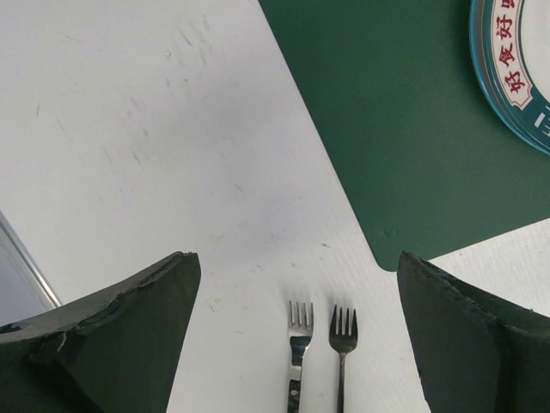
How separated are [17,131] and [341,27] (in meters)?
0.312

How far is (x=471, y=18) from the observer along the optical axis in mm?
238

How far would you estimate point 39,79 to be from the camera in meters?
0.343

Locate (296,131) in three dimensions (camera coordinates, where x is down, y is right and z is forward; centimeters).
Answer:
(-6.1, 1.7, 30.4)

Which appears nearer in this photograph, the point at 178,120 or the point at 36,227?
the point at 178,120

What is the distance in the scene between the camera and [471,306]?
84mm

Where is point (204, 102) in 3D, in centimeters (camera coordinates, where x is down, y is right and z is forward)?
(-8.6, -5.8, 31.4)

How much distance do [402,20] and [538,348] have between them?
0.264 meters

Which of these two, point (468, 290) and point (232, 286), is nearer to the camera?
point (468, 290)

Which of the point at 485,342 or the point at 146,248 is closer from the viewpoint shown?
the point at 485,342

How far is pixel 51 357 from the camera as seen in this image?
0.064m

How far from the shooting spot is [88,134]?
34.7 cm

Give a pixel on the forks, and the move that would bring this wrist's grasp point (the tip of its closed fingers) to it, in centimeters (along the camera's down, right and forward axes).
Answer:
(343, 341), offset (10.8, 5.6, 19.9)

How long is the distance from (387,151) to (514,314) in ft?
0.745

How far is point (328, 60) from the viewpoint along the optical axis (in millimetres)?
282

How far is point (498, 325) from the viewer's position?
72 mm

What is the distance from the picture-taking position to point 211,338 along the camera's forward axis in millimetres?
385
